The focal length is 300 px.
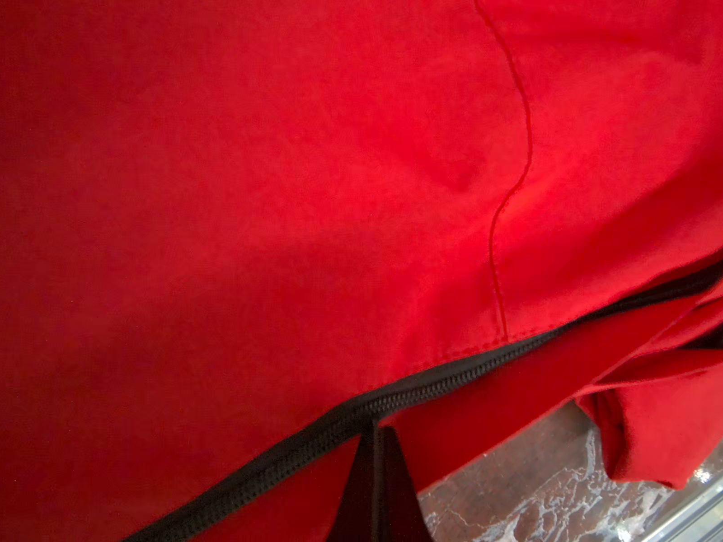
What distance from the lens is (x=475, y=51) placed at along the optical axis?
8.4cm

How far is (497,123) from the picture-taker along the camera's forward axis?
87mm

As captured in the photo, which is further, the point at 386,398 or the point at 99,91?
the point at 386,398

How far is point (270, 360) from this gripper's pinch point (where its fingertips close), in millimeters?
42

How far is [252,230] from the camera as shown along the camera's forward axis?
8.8 centimetres

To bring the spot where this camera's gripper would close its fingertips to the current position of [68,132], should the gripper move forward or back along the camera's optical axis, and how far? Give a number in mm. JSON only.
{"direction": "back", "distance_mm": 17}

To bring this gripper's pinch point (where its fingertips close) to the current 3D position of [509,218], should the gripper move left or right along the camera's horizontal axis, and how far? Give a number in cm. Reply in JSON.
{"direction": "right", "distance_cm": 4.2}

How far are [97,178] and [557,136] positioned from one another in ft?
0.420

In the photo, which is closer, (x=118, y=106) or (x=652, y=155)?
(x=118, y=106)

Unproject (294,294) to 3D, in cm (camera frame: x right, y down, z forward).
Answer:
(-2.0, 0.7, 9.5)

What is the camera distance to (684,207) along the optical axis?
10.1cm

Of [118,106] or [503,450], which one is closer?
[118,106]

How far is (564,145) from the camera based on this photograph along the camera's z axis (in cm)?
9.2

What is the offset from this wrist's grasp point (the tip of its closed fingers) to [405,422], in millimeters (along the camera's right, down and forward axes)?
(11, 1, 15)

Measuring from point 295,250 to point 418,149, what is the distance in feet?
0.148

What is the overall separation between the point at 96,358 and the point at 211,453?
0.138ft

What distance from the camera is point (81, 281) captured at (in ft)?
0.272

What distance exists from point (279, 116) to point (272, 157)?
1.0 centimetres

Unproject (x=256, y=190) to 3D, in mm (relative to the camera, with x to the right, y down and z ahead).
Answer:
(-28, -21, 85)

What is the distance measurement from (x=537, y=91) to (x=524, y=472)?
0.152 metres

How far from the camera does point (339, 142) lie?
0.085 metres

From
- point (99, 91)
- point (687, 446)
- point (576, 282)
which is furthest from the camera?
point (687, 446)

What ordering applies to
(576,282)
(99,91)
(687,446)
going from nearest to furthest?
(99,91) → (576,282) → (687,446)

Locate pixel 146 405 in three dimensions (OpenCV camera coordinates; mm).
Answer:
(-63, 37, 94)

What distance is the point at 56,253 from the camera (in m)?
0.081

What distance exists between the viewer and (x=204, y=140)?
81 mm
